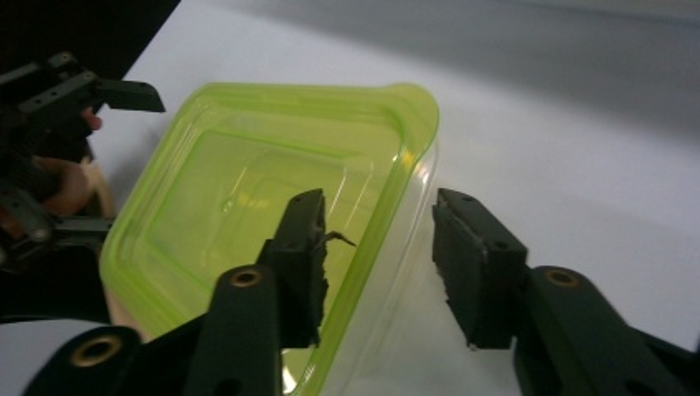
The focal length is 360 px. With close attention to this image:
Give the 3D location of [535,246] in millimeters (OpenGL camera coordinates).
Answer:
(64, -17, -124)

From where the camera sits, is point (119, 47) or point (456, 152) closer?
point (456, 152)

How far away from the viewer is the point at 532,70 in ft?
0.489

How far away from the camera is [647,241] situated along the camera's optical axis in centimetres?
10.8

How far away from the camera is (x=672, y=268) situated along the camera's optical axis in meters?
0.102

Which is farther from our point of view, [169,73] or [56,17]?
[56,17]

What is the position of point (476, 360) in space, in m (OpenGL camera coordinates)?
(0.043, -0.055, -0.120)

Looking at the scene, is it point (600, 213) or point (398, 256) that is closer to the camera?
point (600, 213)

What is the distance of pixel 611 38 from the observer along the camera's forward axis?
0.136m

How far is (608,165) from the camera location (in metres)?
0.121

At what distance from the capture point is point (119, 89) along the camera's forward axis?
24.6cm

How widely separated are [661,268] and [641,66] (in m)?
0.072

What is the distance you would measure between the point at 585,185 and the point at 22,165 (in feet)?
0.984

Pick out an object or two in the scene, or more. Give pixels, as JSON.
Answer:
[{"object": "green container", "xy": [250, 205]}]

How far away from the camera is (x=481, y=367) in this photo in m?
0.118

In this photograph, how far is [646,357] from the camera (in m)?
0.050

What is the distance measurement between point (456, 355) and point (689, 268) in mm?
72
